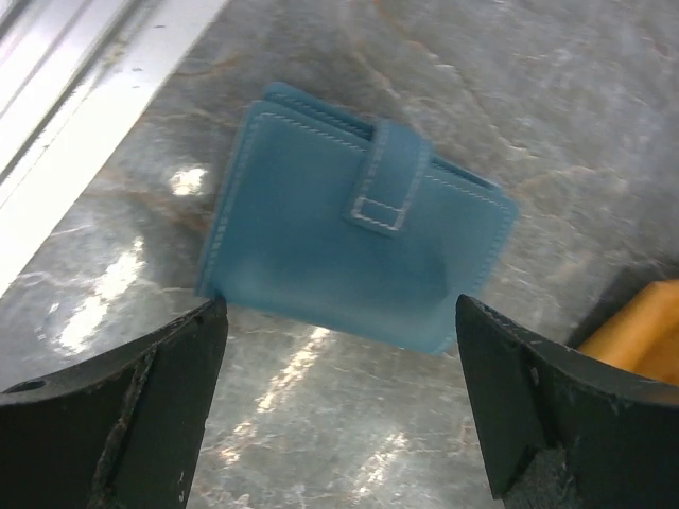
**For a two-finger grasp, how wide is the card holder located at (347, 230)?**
103 millimeters.

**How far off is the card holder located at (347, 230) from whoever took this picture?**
145 millimeters.

